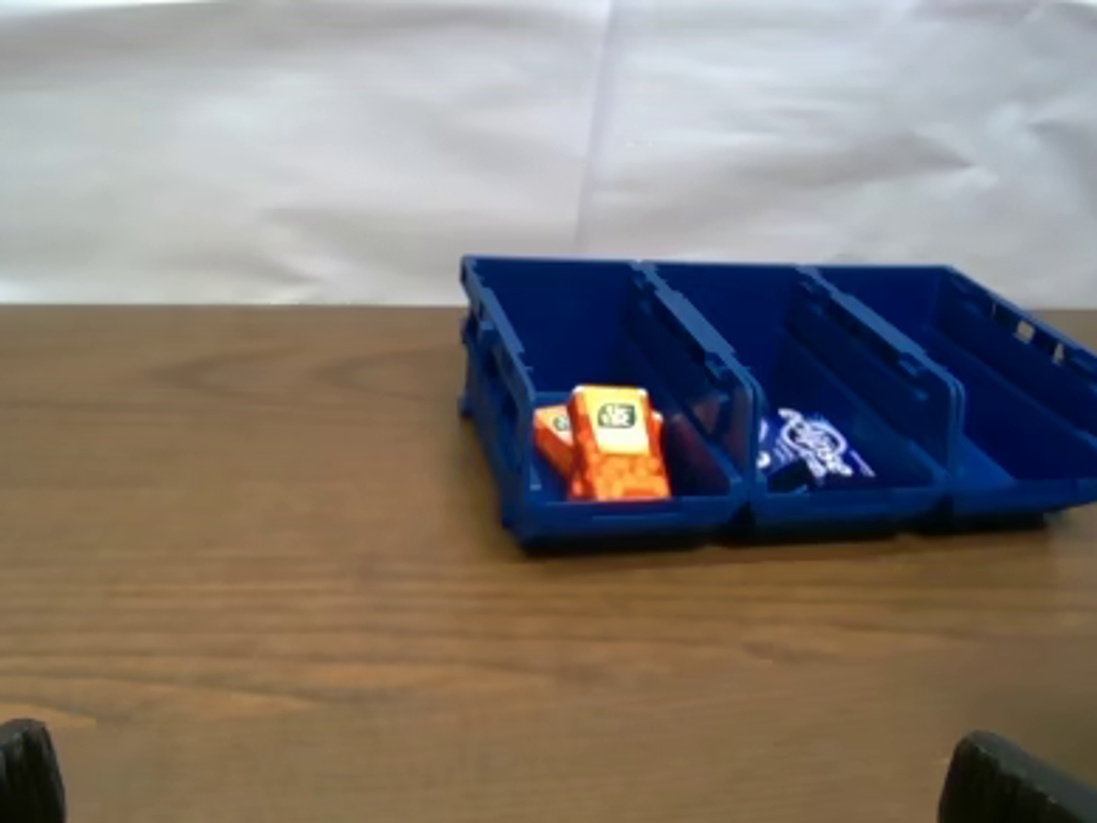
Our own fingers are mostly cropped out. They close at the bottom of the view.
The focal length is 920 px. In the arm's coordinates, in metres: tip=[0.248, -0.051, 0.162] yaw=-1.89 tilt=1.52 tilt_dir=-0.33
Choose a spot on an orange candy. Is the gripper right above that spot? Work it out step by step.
Orange candy: at (613, 446)
Going straight down, the gripper lands: below the picture
Gap right in the picture ≈ 0.053 m
Gap up in the picture ≈ 0.290 m
Picture right, in the arm's axes = (cos(yaw), sin(yaw)) = (cos(-1.89), sin(-1.89)) = (-0.314, -0.949)
Picture up, in the arm's axes = (-sin(yaw), cos(yaw)) = (0.949, -0.314)
Move = gap right * picture right + gap up * picture up = 0.053 * (-0.314, -0.949) + 0.290 * (0.949, -0.314) = (0.259, -0.141) m
Target = tip + move = (0.248, -0.051) + (0.259, -0.141) = (0.507, -0.192) m
Distance to move = sqrt(0.259^2 + (-0.141)^2) = 0.295 m
Lined up (within 0.02 m)? 0.295 >= 0.02, so no
